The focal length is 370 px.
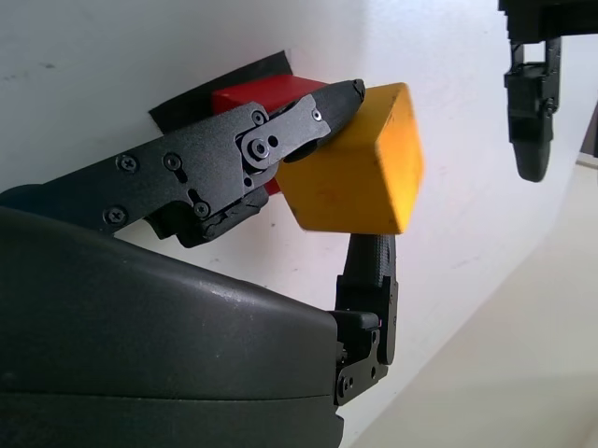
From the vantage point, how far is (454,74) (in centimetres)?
33.3

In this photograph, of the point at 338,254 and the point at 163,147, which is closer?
the point at 163,147

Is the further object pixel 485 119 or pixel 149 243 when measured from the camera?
pixel 485 119

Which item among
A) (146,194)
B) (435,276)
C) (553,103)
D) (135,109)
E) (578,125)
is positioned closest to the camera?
(146,194)

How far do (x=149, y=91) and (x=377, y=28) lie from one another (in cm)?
16.3

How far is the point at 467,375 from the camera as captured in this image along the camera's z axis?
662mm

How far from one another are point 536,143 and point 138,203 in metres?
0.254

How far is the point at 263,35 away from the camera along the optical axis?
20.2cm

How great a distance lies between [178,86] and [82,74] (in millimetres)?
42

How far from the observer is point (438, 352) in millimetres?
660

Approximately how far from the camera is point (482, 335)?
2.279ft

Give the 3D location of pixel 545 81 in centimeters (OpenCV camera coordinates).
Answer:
(14.0, -8.4, 21.3)

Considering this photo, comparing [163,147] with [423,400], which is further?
[423,400]

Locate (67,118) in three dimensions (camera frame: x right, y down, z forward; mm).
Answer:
(-104, -47, 159)

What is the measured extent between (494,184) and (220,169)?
0.490 m

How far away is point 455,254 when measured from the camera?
1.676 feet

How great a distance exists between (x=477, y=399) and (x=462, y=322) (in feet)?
0.433

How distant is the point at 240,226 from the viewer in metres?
0.247

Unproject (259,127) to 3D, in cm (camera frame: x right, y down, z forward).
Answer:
(-1.2, -2.6, 9.6)

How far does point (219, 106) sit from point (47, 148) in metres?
0.080

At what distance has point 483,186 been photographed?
1.552ft

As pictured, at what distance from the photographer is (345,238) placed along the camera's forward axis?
0.333 meters

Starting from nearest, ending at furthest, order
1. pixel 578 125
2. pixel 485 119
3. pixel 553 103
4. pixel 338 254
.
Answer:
pixel 553 103 → pixel 338 254 → pixel 485 119 → pixel 578 125
